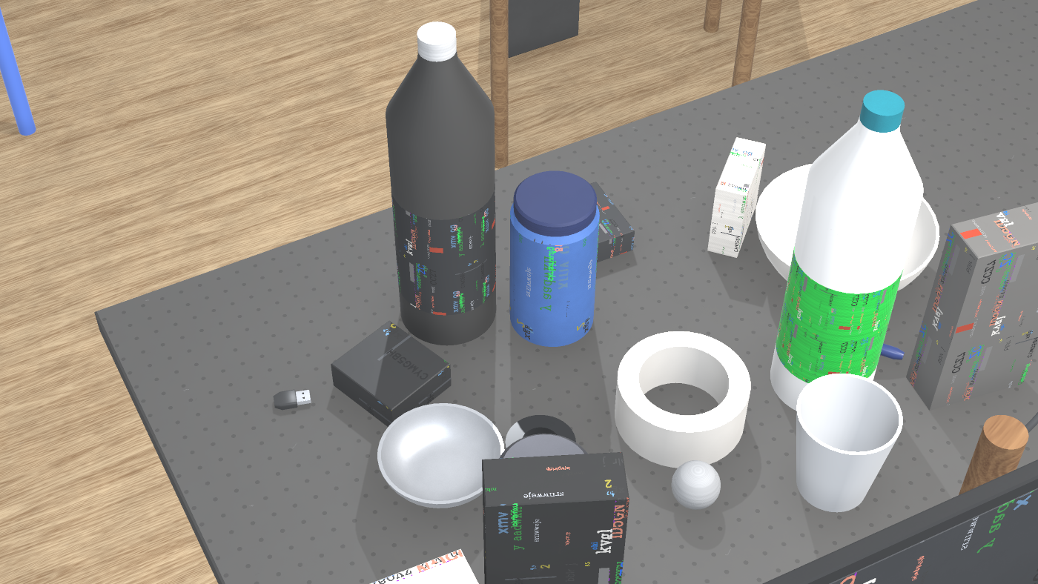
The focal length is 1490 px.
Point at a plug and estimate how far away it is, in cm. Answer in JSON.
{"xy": [291, 399], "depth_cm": 128.7}
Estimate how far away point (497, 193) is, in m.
1.482
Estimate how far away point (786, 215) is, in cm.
142.5
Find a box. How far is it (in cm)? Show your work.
Position in the image: (391, 373)
Edges: (354, 346), (428, 402)
Apparent size = sqrt((428 - 354)**2 + (402 - 346)**2) = 93 px
Actual size ~ 8.2 cm
Distance from the camera = focal length * actual size / apparent size = 1490 * 8.2 / 93 = 131.4 cm
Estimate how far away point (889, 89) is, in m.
1.601
